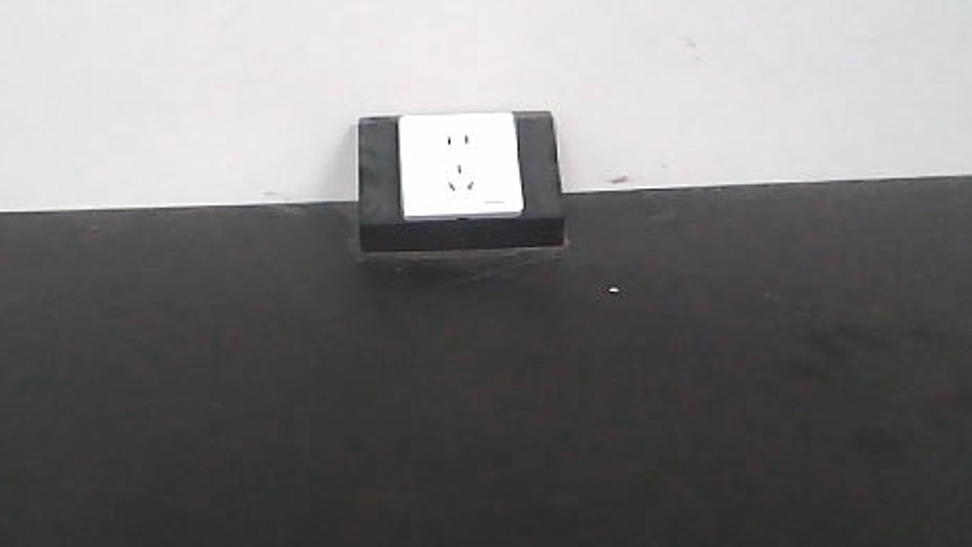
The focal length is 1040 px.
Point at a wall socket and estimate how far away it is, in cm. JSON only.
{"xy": [459, 158], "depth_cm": 74.4}
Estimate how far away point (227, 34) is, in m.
0.736
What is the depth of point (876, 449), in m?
0.548
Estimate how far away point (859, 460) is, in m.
0.542
